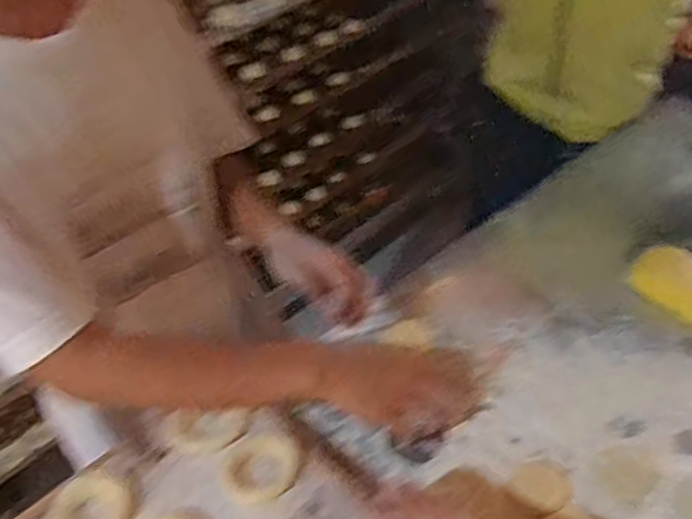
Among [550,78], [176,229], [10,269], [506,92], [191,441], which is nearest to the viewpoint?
[10,269]

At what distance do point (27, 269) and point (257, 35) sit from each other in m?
1.19

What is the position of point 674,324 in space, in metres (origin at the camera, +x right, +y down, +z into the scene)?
(0.422, 0.082, 0.745)

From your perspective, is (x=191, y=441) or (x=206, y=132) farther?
(x=206, y=132)

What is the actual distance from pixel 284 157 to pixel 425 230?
447 millimetres

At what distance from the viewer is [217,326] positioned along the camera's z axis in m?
0.83

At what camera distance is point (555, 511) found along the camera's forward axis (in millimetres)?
584

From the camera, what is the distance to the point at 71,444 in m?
0.93

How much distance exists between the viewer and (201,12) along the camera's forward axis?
1504 mm

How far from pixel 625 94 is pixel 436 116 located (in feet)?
2.16

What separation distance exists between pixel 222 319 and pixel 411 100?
98.3 centimetres

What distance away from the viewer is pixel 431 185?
1.74 m

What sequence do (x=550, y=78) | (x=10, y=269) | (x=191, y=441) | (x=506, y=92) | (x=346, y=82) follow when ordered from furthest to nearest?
1. (x=346, y=82)
2. (x=506, y=92)
3. (x=550, y=78)
4. (x=191, y=441)
5. (x=10, y=269)

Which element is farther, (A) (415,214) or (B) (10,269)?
(A) (415,214)

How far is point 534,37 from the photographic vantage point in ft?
3.65

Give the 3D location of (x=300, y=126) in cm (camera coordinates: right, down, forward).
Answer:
(-11.3, -35.5, 179.2)

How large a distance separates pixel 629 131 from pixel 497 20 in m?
0.32

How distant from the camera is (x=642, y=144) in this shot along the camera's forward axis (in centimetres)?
105.9

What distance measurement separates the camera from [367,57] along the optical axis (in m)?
1.60

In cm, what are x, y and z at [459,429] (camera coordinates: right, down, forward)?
(12.9, 19.3, 67.7)

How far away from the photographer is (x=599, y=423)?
66.1cm

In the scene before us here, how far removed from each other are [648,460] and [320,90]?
1.34 m

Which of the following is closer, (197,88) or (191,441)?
(191,441)
